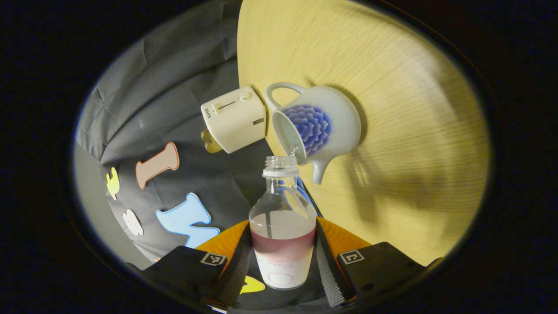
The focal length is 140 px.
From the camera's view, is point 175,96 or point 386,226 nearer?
point 386,226

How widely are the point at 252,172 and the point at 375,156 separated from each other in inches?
19.06

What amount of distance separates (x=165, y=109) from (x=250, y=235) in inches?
30.85

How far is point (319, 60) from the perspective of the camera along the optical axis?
127 millimetres

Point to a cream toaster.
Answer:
(233,120)

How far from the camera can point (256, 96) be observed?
0.348m

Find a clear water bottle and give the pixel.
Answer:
(283,226)

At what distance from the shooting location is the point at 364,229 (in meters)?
0.231

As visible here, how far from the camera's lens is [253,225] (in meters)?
0.105

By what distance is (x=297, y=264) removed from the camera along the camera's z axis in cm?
9.6

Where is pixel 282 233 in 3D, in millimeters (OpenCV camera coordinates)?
(2, 66, 94)

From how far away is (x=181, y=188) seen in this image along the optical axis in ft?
1.610

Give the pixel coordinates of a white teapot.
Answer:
[320, 124]

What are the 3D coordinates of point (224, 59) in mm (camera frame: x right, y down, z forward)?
(-271, -547, 472)

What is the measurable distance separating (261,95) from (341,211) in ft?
1.344

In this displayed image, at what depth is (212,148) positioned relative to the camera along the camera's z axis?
436mm

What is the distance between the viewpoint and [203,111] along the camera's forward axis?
0.318m

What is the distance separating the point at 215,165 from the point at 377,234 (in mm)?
601

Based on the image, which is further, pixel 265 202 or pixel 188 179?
pixel 188 179

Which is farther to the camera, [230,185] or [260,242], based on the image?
[230,185]
